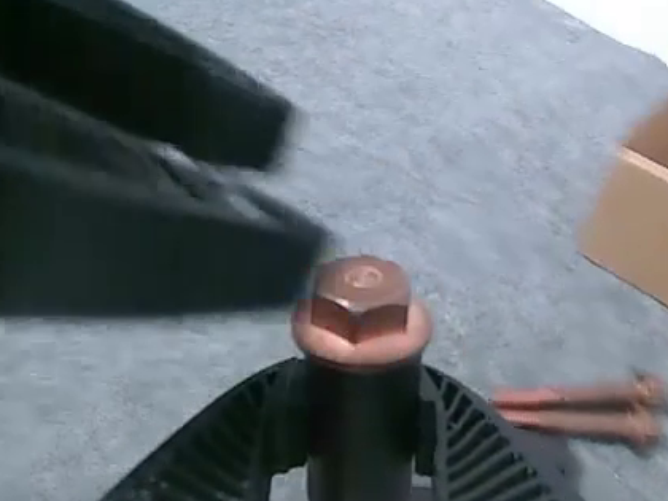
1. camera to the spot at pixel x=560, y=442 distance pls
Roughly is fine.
274 mm.
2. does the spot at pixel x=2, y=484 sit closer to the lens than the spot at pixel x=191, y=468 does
no
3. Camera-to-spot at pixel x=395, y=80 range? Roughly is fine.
480 mm.
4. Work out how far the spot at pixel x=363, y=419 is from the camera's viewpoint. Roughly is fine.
That's 108 mm.
